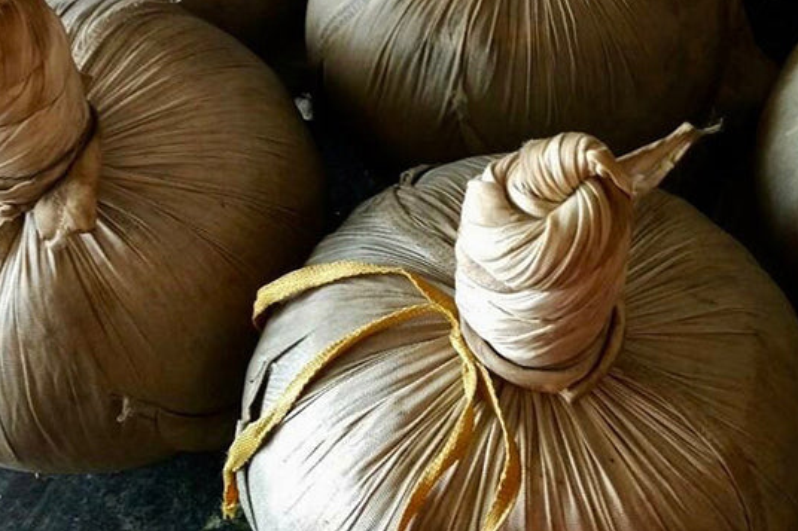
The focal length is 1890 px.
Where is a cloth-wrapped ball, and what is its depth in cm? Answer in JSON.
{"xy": [55, 228], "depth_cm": 102.0}
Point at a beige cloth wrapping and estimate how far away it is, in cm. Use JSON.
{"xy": [573, 435], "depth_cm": 92.6}
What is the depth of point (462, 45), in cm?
111.2
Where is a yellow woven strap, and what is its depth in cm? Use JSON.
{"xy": [359, 336], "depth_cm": 96.2}
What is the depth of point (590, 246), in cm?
86.5
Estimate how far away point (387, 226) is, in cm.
104.0
